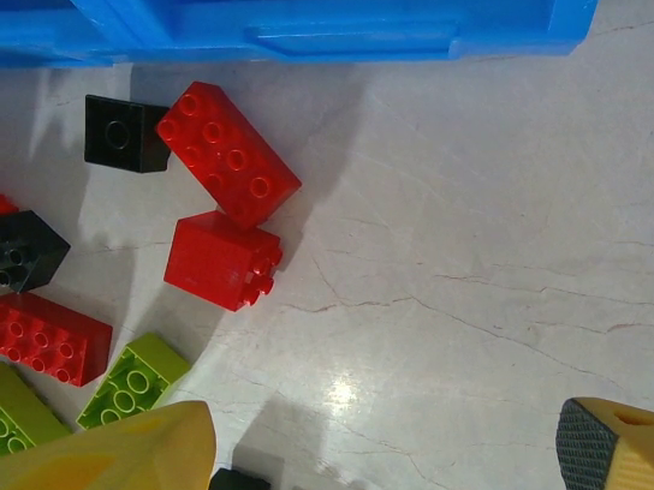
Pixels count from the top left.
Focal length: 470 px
Is the lime-green brick at <148, 366> down or up from the small black plastic cube brick at <124, 141> as it appears in the image?

down

To put the lime-green brick at <148, 366> at the red block at <204, 129>, which way in the frame must it move? Answer with up or down.

up

Is it true that advancing the gripper 29 cm would make its fingertips overshoot the small black plastic cube brick at <124, 141>?

yes

Is the gripper located right or left of the small black plastic cube brick at <124, 141> in the camera view?

right

State whether the red block at <204, 129> appears to the right or left of the fingertips in the image.

left

